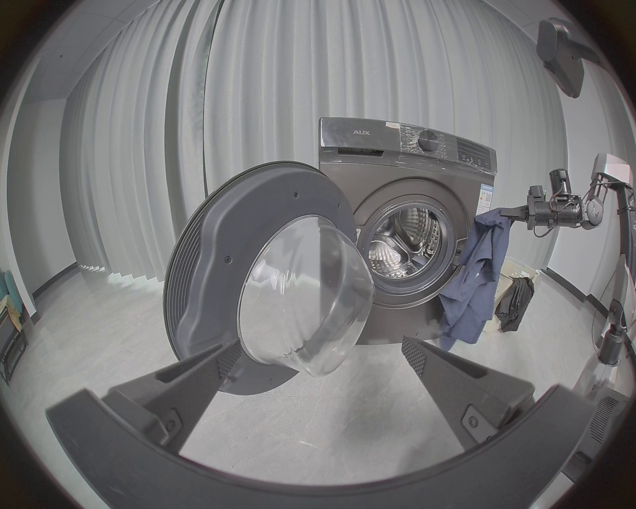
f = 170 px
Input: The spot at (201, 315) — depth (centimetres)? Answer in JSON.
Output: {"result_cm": 16.1}
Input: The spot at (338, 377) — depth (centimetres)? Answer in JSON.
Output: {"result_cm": 57.8}
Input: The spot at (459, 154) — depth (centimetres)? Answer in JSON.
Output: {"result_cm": 36.9}
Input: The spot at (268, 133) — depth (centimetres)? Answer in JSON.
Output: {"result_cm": 82.5}
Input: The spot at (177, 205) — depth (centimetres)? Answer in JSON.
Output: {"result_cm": 86.2}
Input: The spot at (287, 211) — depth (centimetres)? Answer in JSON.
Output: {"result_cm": 23.4}
